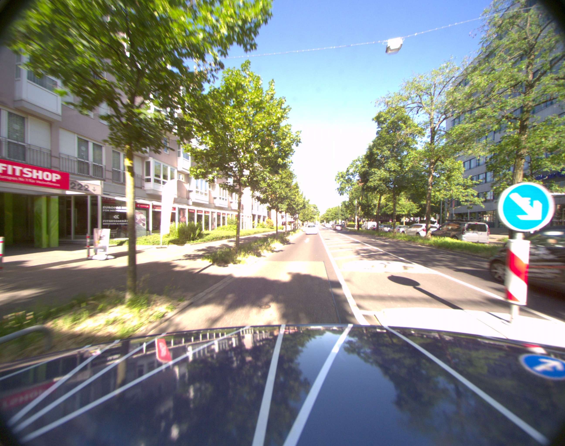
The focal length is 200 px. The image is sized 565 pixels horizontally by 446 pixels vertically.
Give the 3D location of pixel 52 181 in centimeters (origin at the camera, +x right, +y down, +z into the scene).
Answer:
(-905, -170, 775)

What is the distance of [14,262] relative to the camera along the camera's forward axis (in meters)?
7.07

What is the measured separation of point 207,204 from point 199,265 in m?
18.6

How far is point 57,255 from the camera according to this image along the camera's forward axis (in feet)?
27.9

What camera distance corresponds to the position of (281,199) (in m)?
16.8

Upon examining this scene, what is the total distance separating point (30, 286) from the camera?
4.73 m

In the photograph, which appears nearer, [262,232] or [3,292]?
[3,292]

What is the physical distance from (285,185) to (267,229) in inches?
563

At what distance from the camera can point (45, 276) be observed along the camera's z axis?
5.50m

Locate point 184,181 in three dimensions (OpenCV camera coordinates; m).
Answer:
(-10.20, -4.44, 20.36)

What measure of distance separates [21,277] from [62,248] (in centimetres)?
691

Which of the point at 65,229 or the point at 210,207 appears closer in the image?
the point at 65,229

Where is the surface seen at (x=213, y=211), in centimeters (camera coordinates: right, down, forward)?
(-804, -161, 2286)

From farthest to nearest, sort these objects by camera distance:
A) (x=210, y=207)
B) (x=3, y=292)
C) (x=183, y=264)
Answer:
(x=210, y=207)
(x=183, y=264)
(x=3, y=292)

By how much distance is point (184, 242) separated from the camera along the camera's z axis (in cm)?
1184

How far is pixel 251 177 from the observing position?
910 cm

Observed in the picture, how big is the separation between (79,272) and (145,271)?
6.12 ft

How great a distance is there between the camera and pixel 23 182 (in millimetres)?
6986

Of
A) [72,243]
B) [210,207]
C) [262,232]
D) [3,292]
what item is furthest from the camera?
[262,232]

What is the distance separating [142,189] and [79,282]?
1256 cm

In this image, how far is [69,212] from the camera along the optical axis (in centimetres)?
1356

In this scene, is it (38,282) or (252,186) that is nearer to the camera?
(38,282)

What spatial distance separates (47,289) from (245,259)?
534 cm
